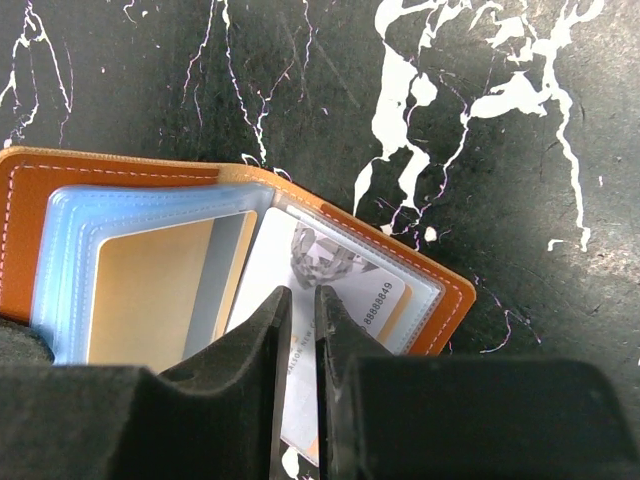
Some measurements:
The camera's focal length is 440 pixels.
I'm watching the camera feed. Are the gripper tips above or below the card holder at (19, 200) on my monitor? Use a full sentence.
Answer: The gripper tips appear below the card holder at (19, 200) in the picture.
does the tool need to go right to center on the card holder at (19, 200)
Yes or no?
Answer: no
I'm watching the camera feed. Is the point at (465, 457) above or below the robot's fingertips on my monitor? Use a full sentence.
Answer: The point at (465, 457) appears below the robot's fingertips in the frame.
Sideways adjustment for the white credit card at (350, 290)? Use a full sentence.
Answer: The left/right gap between the gripper fingers and the white credit card at (350, 290) measures 1.7 cm right.
